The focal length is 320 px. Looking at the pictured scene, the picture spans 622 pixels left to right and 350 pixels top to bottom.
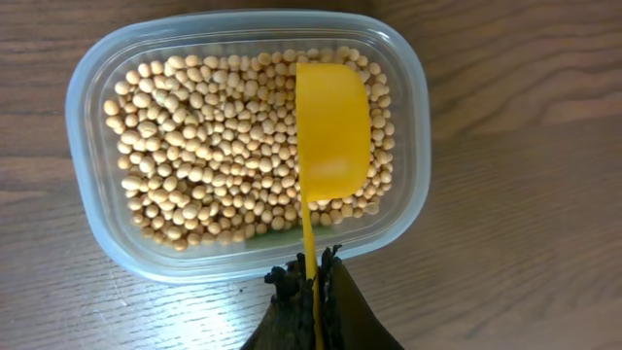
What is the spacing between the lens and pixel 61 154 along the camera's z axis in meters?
0.189

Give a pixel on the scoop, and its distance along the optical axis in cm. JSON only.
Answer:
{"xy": [330, 122], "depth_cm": 12.6}

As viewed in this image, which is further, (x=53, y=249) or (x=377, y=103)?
(x=53, y=249)

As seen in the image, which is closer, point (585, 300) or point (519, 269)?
point (519, 269)

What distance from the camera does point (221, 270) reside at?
147 millimetres

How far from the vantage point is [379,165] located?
0.175m

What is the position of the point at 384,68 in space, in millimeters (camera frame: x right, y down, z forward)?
(39, -54, 161)

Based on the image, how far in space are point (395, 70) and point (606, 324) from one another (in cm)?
36.0

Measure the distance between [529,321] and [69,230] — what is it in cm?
38.2

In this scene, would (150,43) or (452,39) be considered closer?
(150,43)

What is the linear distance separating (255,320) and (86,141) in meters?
0.168

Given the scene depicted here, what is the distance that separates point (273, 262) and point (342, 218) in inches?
1.82

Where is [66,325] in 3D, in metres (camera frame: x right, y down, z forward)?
(-0.158, 0.099, 0.204)

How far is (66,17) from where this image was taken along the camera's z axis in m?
0.179

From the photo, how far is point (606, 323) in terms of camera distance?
1.026ft

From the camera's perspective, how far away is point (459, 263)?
0.264 meters

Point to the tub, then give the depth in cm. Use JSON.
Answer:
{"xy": [89, 92], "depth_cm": 12.7}

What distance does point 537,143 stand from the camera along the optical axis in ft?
0.864

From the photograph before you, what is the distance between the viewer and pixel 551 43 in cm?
25.2
